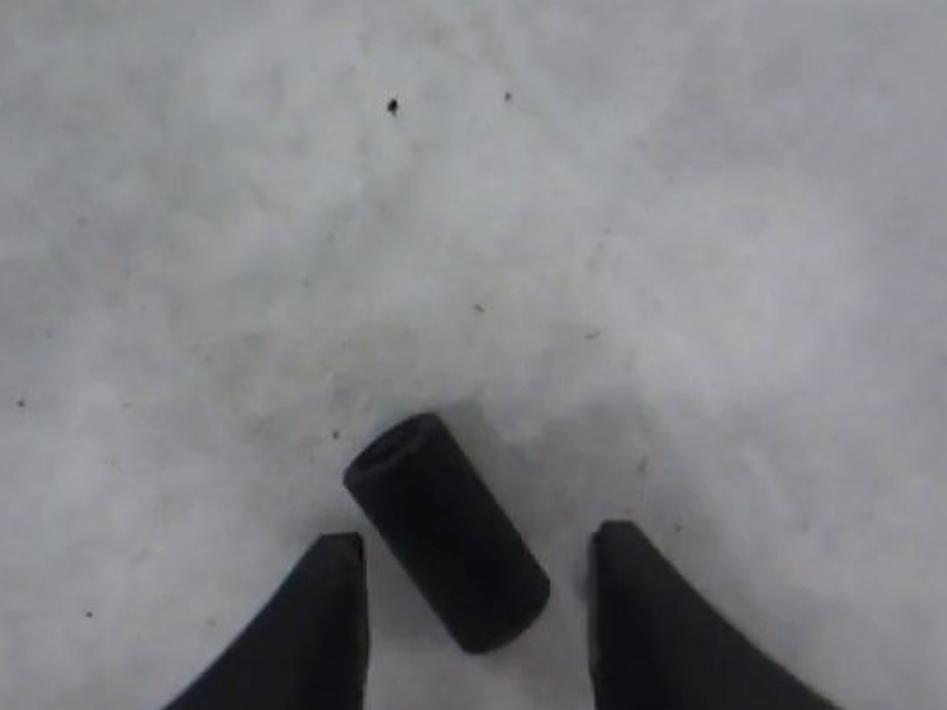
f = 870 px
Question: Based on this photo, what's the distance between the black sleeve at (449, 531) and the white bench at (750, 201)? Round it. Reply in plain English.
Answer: They're about 3 in apart.

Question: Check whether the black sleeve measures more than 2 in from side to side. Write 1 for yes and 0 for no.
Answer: 0

